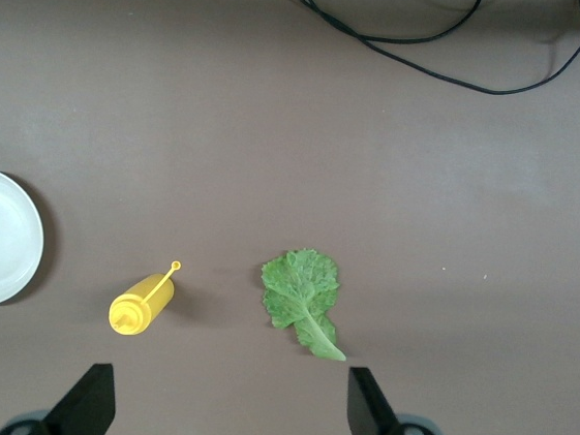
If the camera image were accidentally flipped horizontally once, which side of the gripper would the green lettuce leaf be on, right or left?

left

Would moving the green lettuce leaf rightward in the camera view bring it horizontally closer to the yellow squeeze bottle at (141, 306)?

no

